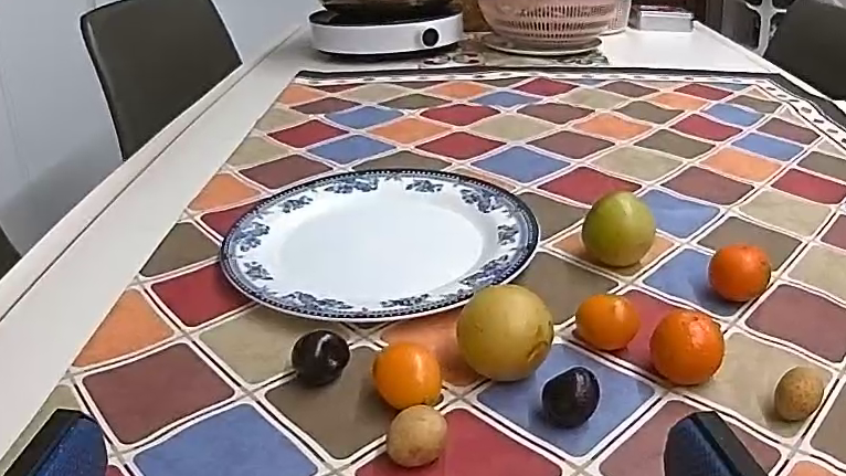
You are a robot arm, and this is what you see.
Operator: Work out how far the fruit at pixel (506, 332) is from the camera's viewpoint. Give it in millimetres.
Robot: 318mm
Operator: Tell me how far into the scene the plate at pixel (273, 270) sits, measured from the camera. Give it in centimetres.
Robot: 44.5cm
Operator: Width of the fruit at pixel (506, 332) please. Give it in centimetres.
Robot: 4.6cm
